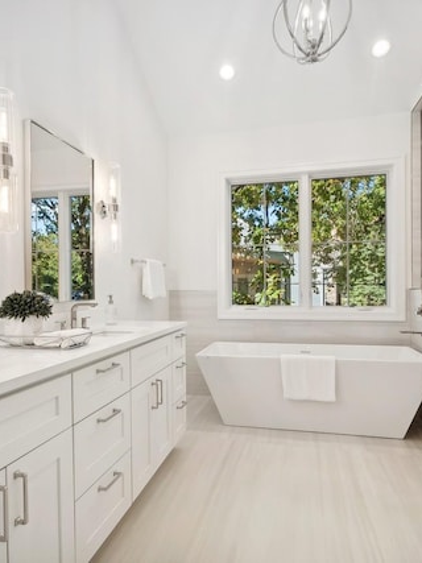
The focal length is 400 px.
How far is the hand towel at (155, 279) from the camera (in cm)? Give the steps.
Opposite edges: (153, 259), (153, 299)
Physical size ≈ 32.2 cm
Size in pixels = 299 - 259 = 40 px
Distance from the camera = focal length × physical size / size in pixels = 400 × 32.2 / 40 = 322.0 cm
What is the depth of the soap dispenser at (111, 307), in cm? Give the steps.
Opposite edges: (109, 294), (111, 323)
Physical size ≈ 19.5 cm
Size in pixels = √((111 - 109)² + (323 - 294)²) = 29 px
Distance from the camera = focal length × physical size / size in pixels = 400 × 19.5 / 29 = 269.0 cm
